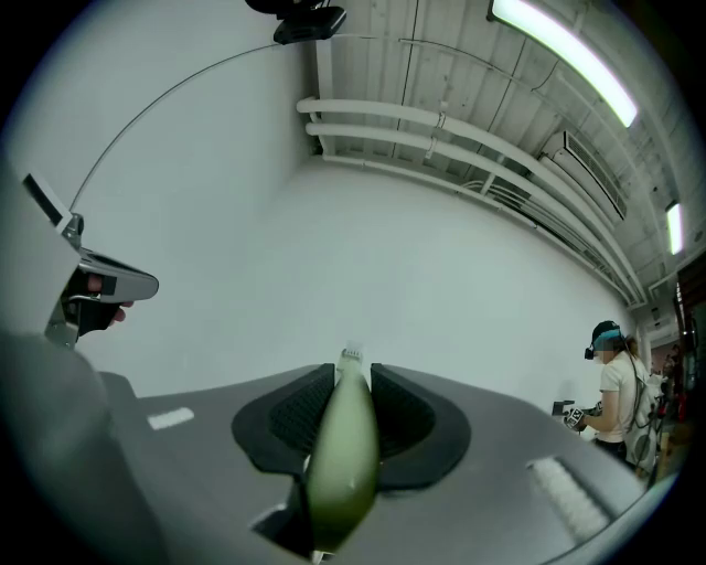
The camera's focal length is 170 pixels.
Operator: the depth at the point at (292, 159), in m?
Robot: 1.070 meters
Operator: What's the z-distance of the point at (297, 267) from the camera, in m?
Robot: 0.814 meters
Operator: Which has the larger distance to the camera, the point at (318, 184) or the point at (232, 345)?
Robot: The point at (318, 184)
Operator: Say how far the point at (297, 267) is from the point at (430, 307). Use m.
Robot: 0.678 meters
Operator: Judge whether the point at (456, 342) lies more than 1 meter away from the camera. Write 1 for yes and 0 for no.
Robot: 0
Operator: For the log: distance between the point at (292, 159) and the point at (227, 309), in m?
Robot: 1.150 meters
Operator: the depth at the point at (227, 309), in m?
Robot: 0.716 meters
